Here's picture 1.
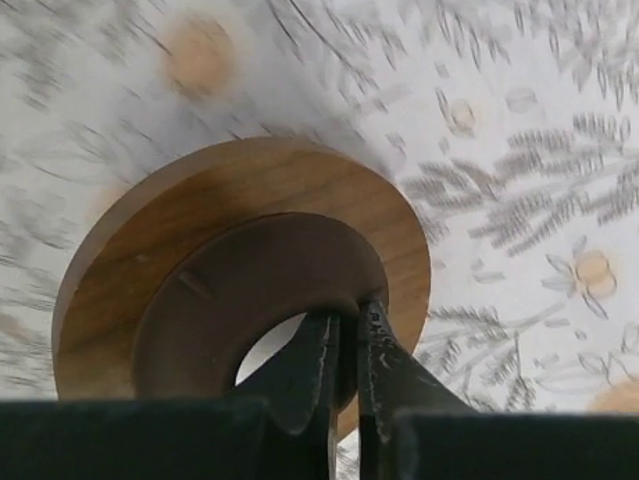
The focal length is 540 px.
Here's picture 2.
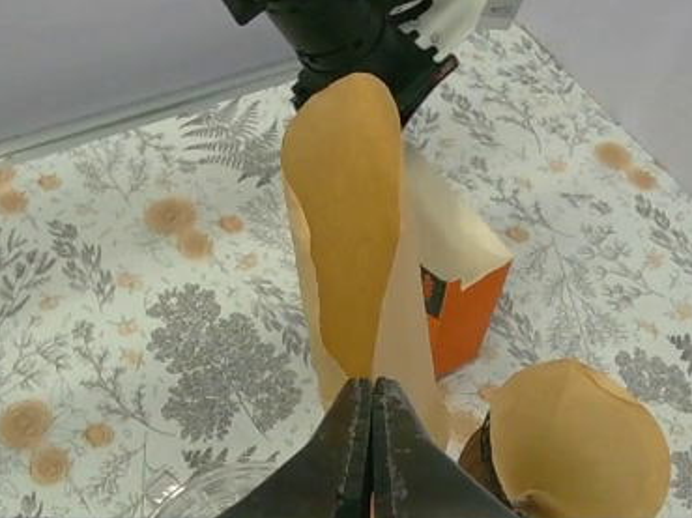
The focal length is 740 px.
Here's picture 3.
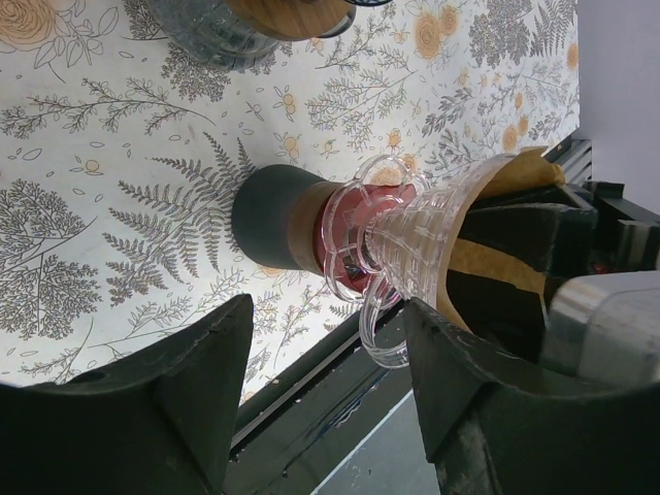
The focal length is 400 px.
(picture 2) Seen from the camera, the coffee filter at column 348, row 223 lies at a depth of 16.0cm.
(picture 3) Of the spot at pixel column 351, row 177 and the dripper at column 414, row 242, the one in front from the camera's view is the dripper at column 414, row 242.
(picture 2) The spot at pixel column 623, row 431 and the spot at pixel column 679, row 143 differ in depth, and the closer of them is the spot at pixel column 623, row 431.
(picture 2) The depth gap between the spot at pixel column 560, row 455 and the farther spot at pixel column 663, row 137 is 34.8cm.
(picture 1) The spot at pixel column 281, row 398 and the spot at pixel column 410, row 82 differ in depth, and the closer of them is the spot at pixel column 281, row 398.
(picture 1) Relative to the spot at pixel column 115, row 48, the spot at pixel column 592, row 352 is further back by 3.7cm.
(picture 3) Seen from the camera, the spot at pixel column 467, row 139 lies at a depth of 51.6cm.
